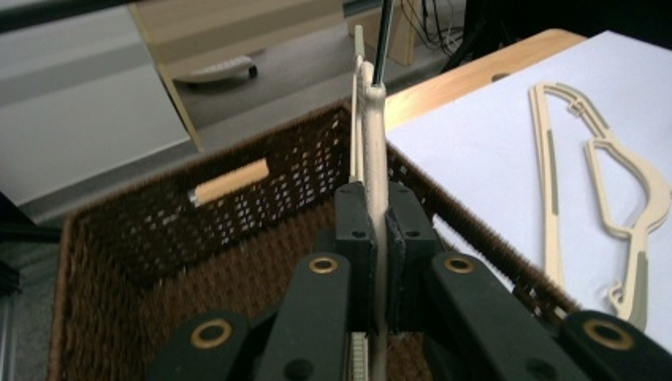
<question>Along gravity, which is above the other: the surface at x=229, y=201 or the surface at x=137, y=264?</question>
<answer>The surface at x=229, y=201.</answer>
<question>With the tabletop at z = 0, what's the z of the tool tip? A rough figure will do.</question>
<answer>9in.</answer>
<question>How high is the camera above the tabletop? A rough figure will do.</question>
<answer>12in.</answer>
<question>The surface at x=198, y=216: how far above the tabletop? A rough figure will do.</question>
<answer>3in.</answer>
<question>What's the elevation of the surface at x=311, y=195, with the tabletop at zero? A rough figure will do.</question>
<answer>1in.</answer>
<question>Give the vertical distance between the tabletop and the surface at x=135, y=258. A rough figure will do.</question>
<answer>2in.</answer>
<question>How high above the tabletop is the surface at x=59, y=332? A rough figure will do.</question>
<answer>5in.</answer>
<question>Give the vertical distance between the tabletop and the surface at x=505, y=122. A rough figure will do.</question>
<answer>0in.</answer>
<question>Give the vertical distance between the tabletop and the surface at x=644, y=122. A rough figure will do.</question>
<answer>0in.</answer>
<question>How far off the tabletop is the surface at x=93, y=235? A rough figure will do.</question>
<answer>4in.</answer>
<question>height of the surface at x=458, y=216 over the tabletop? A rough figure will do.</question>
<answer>5in.</answer>
